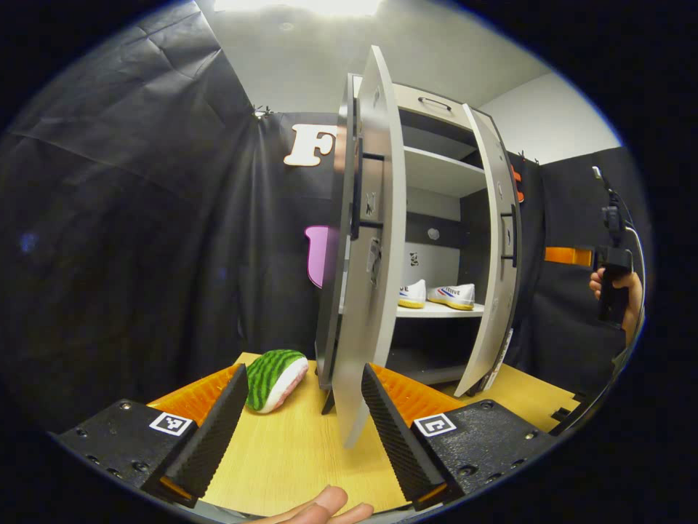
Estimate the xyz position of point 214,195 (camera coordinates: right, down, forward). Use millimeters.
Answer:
(-460, -271, 680)

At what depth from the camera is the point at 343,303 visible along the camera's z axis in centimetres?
46.2

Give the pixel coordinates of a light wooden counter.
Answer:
(291,450)

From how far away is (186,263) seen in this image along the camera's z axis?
21.99 inches

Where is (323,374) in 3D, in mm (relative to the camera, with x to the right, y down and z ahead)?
(-49, 291, 472)

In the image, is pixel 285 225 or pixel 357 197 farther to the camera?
pixel 285 225

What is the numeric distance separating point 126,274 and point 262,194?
2.454 ft

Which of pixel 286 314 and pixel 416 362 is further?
pixel 286 314

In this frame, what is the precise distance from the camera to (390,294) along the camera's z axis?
222 mm

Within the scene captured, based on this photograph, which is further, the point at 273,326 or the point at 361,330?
the point at 273,326

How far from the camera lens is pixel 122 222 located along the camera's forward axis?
0.276 metres

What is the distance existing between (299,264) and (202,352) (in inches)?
22.43

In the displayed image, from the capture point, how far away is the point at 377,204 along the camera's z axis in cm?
27.4

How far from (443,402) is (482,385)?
0.704m

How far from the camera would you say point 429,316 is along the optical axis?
1.637 feet

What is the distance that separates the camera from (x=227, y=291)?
32.19 inches

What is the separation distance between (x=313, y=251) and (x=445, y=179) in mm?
603

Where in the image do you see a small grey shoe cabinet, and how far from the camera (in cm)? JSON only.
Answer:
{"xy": [424, 218], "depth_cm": 78.5}

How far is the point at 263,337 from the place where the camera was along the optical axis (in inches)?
37.08
